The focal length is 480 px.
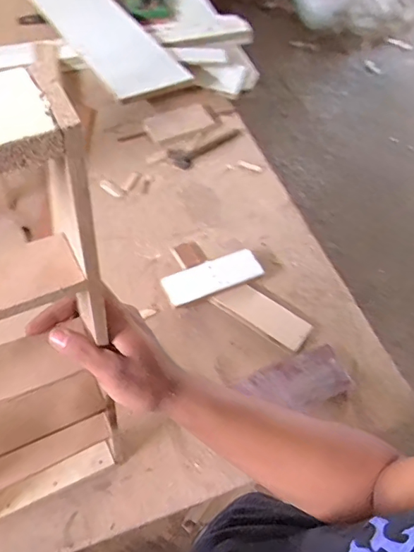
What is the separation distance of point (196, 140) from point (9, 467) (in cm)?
81.6

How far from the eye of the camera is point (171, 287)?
864 millimetres

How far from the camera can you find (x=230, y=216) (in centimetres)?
101.6

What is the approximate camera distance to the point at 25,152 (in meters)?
0.214

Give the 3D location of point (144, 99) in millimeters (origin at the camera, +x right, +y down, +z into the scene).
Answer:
(-152, -420, 1172)

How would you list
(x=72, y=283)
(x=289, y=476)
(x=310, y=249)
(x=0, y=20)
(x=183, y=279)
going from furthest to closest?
(x=0, y=20) → (x=310, y=249) → (x=183, y=279) → (x=289, y=476) → (x=72, y=283)

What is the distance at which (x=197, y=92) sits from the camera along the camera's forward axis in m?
1.208

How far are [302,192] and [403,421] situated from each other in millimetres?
1435

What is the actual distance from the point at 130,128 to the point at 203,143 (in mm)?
172

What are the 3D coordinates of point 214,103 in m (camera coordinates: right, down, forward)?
(0.016, -0.419, 1.209)

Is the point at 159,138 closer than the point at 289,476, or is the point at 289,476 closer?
the point at 289,476

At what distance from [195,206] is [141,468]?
0.546 metres

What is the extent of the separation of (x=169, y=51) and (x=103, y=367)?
1.072m

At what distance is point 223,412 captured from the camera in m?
0.425

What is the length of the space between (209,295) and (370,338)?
0.992ft

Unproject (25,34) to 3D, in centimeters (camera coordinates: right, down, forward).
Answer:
(-50.9, -67.4, 136.3)

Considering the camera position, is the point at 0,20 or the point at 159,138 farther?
the point at 0,20

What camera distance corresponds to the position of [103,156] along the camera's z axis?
1044 mm

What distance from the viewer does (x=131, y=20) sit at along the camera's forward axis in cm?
131.9

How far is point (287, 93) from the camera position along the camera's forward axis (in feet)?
7.827

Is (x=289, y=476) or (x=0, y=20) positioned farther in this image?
(x=0, y=20)

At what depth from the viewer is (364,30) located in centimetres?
259.7

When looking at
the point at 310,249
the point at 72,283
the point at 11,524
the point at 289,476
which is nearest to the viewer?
the point at 72,283
